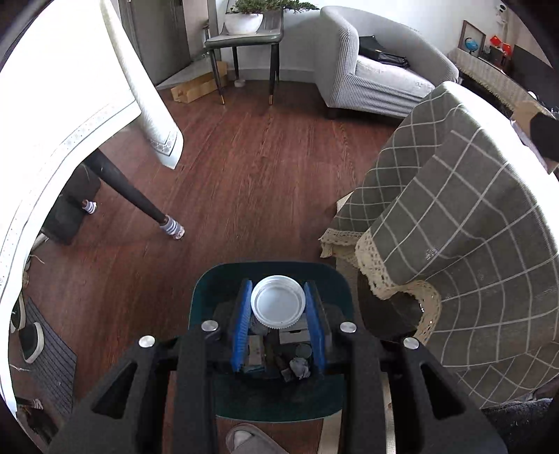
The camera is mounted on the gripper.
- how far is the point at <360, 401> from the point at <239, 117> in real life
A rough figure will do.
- ~1187 mm
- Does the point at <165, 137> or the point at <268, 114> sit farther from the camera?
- the point at <268, 114>
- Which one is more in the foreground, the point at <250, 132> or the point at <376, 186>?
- the point at <376, 186>
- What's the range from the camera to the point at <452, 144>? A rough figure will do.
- ~133 mm
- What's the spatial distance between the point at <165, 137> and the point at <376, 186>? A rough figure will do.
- ~396 mm
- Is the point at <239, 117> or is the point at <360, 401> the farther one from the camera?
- the point at <239, 117>
